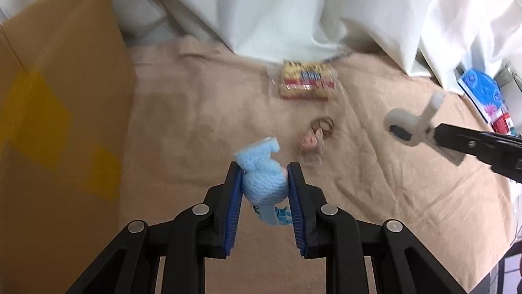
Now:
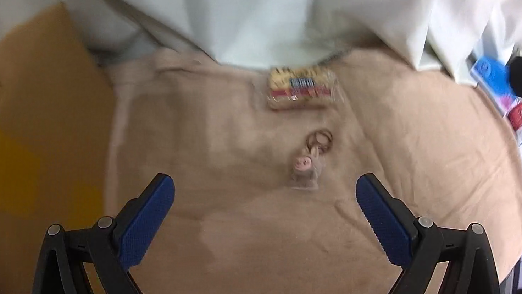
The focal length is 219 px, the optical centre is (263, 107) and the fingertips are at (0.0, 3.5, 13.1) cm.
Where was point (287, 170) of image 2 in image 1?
[294, 148]
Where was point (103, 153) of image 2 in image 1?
[124, 125]
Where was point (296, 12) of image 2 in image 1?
[308, 15]
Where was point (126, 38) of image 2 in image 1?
[150, 23]
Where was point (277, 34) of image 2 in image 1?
[289, 33]
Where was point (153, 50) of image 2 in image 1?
[174, 37]
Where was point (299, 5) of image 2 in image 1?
[311, 9]
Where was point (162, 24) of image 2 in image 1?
[191, 13]
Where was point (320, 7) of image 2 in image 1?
[328, 13]
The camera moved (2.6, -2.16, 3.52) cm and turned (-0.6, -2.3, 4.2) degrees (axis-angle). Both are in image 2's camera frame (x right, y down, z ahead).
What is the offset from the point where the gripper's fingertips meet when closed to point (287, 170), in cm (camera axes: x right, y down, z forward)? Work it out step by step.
Match in image 1: (294, 148)
Lens distortion: small
With the camera's turn undone = (294, 148) rotated by (0.6, 2.3, -4.2) degrees = (306, 143)
Disparity in y = 143 - 170 = -27 px
Pixels from centre = 143 - 107 = 36 px
Depth = (focal length * move down - pixels from centre * move ahead) / disparity = (219 * (-2.16) - 36 * 3.52) / (-27) = (-473.04 - 126.72) / (-27) = -599.76 / (-27) = 22.2 cm
Right of the camera ≈ 2.5 cm
Down from the camera ≈ 6.6 cm
From the fingertips = (right, down, depth) - fingertips = (2.5, 6.6, 22.2) - (0.0, 3.5, 13.1) = (2.5, 3.1, 9.1) cm
Between the fingers? no
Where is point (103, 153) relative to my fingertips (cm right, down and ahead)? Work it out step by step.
Match in image 1: (124, 125)
Lens distortion: too large to triangulate
Depth ≈ 19.8 cm
Right of the camera ≈ -18.4 cm
Down from the camera ≈ 5.3 cm
From the fingertips = (right, down, depth) - fingertips = (-18.4, 5.3, 19.8) - (0.0, 3.5, 13.1) = (-18.4, 1.8, 6.7) cm
Between the fingers? no
